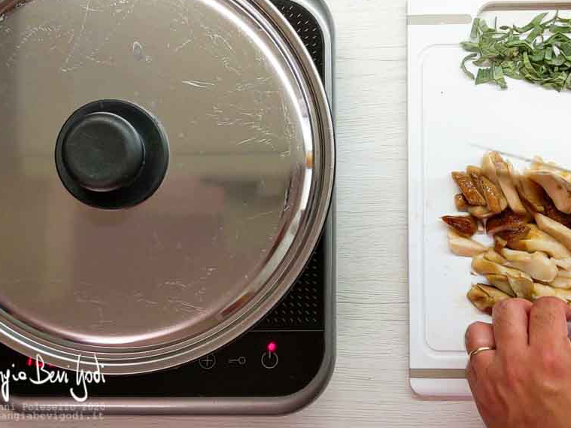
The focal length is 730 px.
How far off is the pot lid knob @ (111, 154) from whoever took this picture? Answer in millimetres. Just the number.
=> 424
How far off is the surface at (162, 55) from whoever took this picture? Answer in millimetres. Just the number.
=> 461
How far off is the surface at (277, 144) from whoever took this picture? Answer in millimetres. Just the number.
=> 468
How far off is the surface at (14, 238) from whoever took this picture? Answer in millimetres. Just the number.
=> 471
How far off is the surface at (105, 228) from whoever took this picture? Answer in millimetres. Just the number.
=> 460
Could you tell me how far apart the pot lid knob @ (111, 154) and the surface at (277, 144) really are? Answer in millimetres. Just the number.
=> 103
